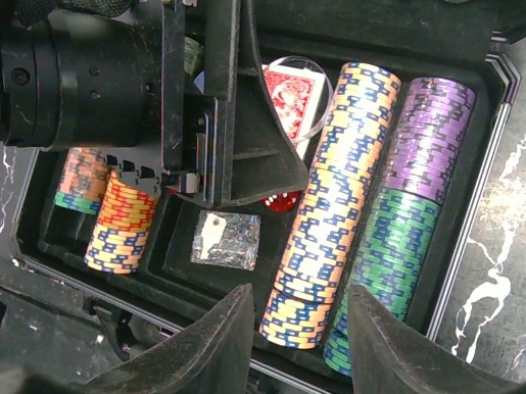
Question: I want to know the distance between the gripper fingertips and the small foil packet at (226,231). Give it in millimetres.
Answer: 189 millimetres

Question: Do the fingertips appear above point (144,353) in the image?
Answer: yes

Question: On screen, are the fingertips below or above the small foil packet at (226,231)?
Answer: below

